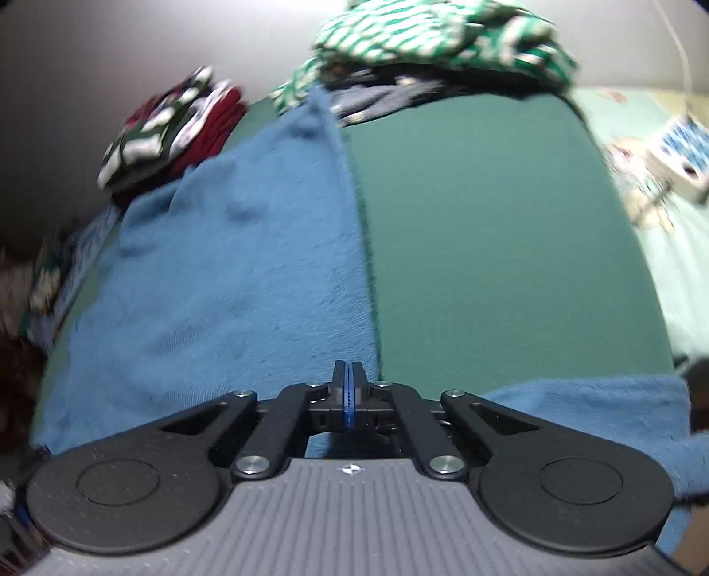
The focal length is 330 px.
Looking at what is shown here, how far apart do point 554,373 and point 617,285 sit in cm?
6.5

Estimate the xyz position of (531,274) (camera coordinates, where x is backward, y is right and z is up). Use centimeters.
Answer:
(-16.8, 10.2, 0.7)

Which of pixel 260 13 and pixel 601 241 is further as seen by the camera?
pixel 260 13

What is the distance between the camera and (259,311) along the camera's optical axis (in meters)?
0.228

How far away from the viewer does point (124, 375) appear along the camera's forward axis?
0.264m

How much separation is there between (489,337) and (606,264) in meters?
0.086

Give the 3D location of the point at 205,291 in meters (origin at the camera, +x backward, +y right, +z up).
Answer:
(-0.269, -0.128, -0.004)

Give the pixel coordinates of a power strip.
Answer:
(678, 155)

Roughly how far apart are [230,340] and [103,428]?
7.63 inches

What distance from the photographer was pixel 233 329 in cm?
22.9

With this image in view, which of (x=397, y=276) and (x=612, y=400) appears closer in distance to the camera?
(x=612, y=400)

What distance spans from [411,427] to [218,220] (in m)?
0.314

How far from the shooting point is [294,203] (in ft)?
0.911

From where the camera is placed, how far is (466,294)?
0.179 meters

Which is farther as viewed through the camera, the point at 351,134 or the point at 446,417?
the point at 351,134

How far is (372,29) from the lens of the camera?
0.938 feet

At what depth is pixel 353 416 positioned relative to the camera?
0.092m

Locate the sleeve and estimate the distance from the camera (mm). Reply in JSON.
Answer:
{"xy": [597, 412], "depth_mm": 105}

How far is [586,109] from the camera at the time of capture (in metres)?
0.365
